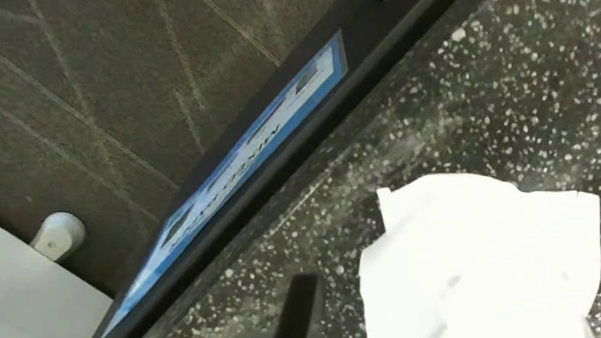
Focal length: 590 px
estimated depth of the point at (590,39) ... 20 cm.
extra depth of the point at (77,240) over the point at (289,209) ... 94 cm.
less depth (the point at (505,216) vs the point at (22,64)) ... The point at (505,216).
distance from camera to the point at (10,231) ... 119 cm.
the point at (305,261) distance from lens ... 23 cm.
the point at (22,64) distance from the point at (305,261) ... 97 cm.
